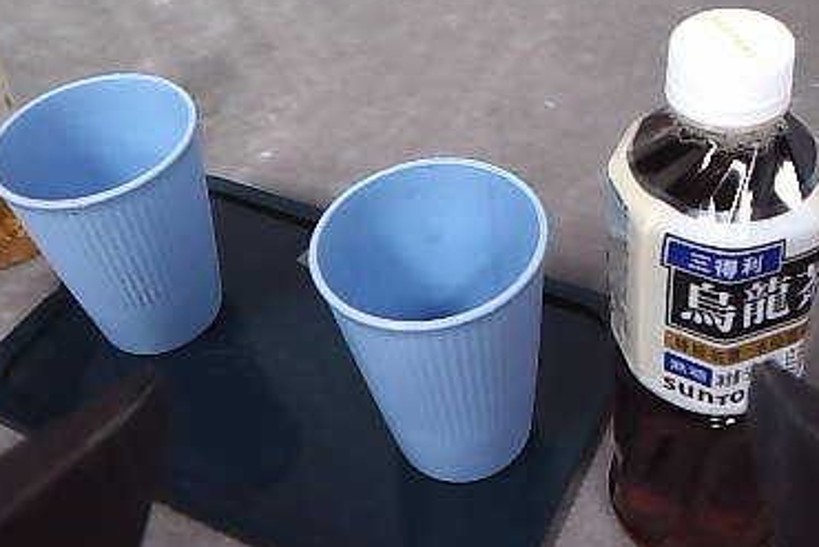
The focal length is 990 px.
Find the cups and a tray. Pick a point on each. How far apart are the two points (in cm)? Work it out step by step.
Cups: pixel (111, 198), depth ≈ 37.7 cm
Tray: pixel (286, 475), depth ≈ 39.8 cm
Difference across the image ≈ 12.7 cm
Depth difference = 39.8 − 37.7 = 2.1 cm
Distance = √(difference across the image² + depth difference²) = √(12.7² + 2.1²) = 12.9 cm
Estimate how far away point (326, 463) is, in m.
0.40
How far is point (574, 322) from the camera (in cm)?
44.3
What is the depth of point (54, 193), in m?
0.43
